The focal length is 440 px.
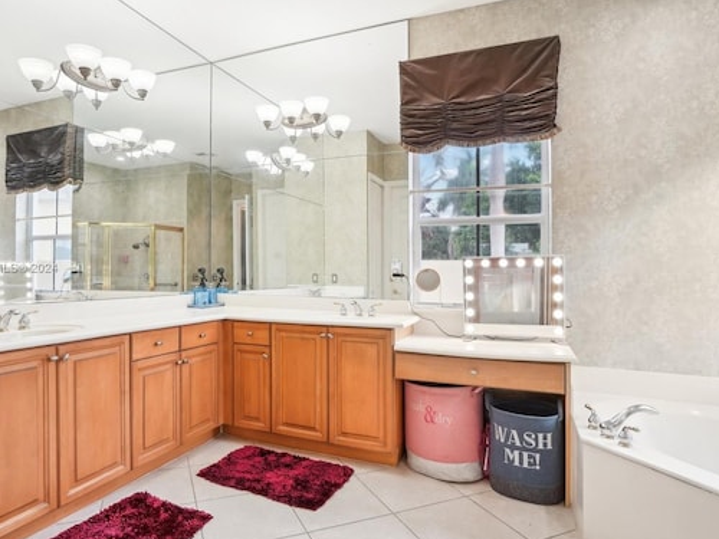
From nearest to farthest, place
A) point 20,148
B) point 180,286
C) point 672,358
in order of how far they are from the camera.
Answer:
point 20,148 < point 672,358 < point 180,286

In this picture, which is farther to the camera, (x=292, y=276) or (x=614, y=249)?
(x=292, y=276)

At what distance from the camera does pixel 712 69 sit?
2544mm

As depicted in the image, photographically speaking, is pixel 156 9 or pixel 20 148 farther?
pixel 156 9

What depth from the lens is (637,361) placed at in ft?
8.77

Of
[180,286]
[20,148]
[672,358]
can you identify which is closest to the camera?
[20,148]

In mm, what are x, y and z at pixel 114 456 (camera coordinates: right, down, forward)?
(-1255, 955, 2179)

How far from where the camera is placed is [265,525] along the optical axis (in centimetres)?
201

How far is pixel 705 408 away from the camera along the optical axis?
8.11 ft

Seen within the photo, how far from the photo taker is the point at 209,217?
3.52 meters

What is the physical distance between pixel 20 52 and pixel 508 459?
3.38 metres

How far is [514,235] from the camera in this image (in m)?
2.91

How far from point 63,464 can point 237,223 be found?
6.99 ft

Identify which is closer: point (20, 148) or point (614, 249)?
point (20, 148)

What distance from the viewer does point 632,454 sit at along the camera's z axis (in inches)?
72.3

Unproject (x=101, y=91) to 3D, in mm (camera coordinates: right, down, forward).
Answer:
(-1641, -1132, 2698)

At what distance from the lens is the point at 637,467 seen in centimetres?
182

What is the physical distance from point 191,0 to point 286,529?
308cm

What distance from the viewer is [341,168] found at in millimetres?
3291

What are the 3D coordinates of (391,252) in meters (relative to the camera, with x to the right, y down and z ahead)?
(0.22, -0.12, 3.11)

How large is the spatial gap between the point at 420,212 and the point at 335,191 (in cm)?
68

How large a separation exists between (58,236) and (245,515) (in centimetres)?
184

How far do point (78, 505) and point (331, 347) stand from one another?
58.9 inches
